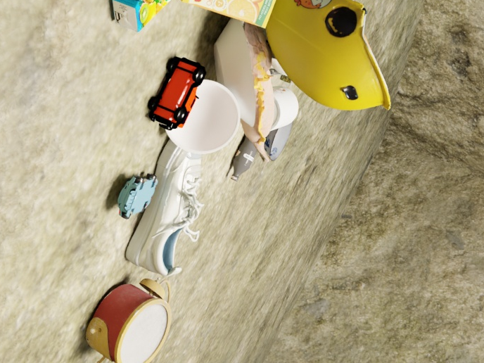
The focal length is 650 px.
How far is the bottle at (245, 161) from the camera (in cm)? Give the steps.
Endpoints: (252, 142), (233, 180)
Actual span ≈ 8.5 cm
Apparent span = √((252 − 233)² + (180 − 142)²) = 42 px
Distance = focal length × actual span / apparent span = 650 × 8.5 / 42 = 131.5 cm
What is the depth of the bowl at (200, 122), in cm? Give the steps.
Endpoints: (229, 90), (186, 151)
Actual span ≈ 11.0 cm
Apparent span = √((229 − 186)² + (151 − 90)²) = 75 px
Distance = focal length × actual span / apparent span = 650 × 11.0 / 75 = 95.3 cm
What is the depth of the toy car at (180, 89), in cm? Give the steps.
Endpoints: (192, 60), (160, 126)
Actual span ≈ 10.1 cm
Apparent span = √((192 − 160)² + (126 − 60)²) = 73 px
Distance = focal length × actual span / apparent span = 650 × 10.1 / 73 = 89.9 cm
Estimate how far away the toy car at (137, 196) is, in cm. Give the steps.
Endpoints: (151, 174), (123, 217)
Actual span ≈ 7.3 cm
Apparent span = √((151 − 123)² + (217 − 174)²) = 51 px
Distance = focal length × actual span / apparent span = 650 × 7.3 / 51 = 93.0 cm
